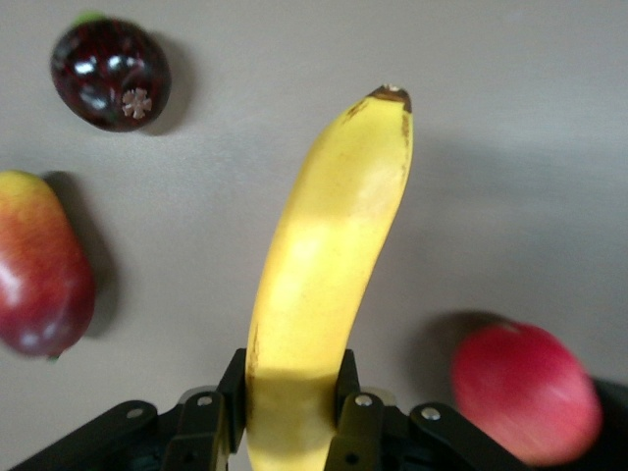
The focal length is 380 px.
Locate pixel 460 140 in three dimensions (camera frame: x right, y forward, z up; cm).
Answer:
(9.2, 24.2, 6.3)

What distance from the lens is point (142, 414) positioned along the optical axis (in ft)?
0.353

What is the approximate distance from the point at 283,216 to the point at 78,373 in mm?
269

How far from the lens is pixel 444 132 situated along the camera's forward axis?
24.2 cm

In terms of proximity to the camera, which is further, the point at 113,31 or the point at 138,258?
the point at 138,258

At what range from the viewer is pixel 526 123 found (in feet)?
0.780

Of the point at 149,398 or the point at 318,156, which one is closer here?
the point at 318,156

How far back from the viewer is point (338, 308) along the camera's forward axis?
0.407 feet

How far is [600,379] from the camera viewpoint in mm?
272

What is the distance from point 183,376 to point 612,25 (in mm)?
368

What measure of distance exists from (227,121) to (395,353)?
0.656 feet

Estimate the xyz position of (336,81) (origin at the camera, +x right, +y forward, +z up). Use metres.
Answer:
(0.012, 0.239, 0.100)

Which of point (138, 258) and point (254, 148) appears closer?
point (254, 148)

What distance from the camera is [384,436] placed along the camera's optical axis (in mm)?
106

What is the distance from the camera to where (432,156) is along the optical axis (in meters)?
0.246

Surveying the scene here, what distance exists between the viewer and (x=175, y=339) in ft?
0.935

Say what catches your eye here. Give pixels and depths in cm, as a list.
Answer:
- pomegranate (525, 392): 20.3 cm

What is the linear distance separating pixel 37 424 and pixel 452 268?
351mm
